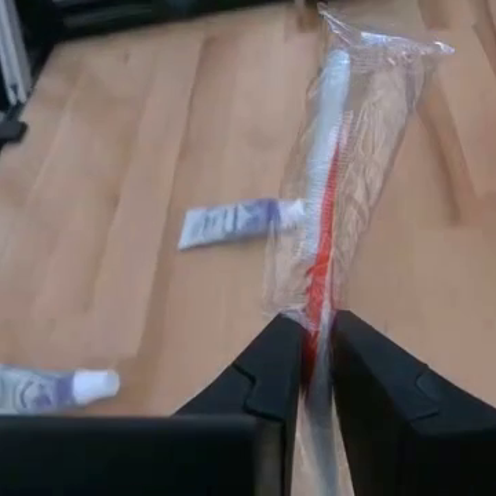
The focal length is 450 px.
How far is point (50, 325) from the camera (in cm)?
31.6
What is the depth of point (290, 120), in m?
0.389
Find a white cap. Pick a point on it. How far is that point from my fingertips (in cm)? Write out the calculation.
Where the fingertips would meet: at (324, 327), depth ≈ 10.9 cm
White cap: at (95, 383), depth ≈ 26.5 cm
Forward = object depth − fingertip depth = 26.5 − 10.9 = 15.6 cm
Right of the fingertips ≈ -12.0 cm
Down from the fingertips ≈ 6.0 cm
Distance = √(forward² + right² + down²) = √(15.6² + (-12.0)² + 6.0²) = 20.6 cm
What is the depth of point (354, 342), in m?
0.086
